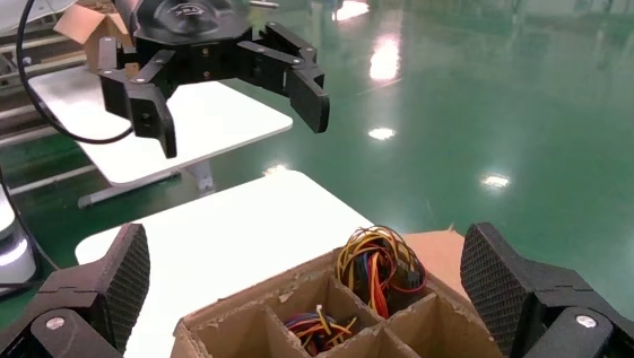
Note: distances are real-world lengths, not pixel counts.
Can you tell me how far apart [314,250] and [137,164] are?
0.607 metres

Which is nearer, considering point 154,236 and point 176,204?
point 154,236

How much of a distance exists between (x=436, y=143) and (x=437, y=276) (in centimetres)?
233.5

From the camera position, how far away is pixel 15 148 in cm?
288.0

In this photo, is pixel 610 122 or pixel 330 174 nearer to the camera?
pixel 330 174

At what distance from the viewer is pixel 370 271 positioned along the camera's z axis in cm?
54.3

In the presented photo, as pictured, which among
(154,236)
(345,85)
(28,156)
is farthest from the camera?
(345,85)

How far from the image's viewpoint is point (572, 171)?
252.3cm

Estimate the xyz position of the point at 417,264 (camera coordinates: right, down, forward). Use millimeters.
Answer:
(108, 94, 546)

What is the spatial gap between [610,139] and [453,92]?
99.4cm

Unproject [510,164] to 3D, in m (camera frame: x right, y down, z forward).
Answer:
(0.964, -0.069, 2.588)

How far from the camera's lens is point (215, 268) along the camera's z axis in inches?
37.97

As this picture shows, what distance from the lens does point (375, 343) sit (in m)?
0.488

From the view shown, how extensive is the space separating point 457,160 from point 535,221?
0.572 m

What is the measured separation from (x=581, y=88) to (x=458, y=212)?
5.983 feet

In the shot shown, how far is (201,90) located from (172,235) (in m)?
0.869

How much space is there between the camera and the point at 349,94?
3.445 metres

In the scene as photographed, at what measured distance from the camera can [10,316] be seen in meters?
1.656

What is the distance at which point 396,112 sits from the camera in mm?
3173

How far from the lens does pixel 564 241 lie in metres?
2.052

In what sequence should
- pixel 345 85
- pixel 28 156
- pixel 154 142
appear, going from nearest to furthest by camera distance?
1. pixel 154 142
2. pixel 28 156
3. pixel 345 85

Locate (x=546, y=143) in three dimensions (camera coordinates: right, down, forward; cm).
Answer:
(122.1, -18.3, 277.9)

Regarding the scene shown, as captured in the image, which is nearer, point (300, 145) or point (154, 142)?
point (154, 142)
